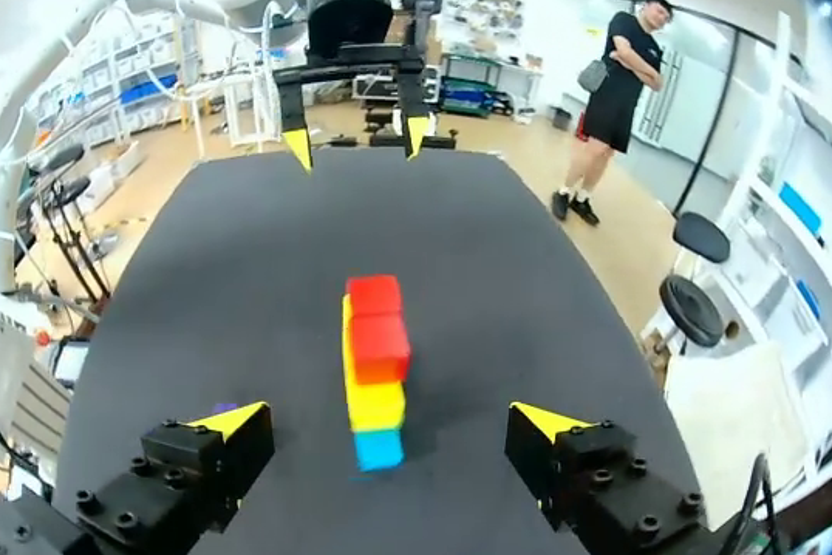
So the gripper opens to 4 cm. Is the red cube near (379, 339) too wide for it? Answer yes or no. no
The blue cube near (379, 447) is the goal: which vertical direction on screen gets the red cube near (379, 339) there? down
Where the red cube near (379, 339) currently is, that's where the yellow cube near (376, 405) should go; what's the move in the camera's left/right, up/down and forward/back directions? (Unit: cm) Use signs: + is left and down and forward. [-0.2, -3.9, -0.4]
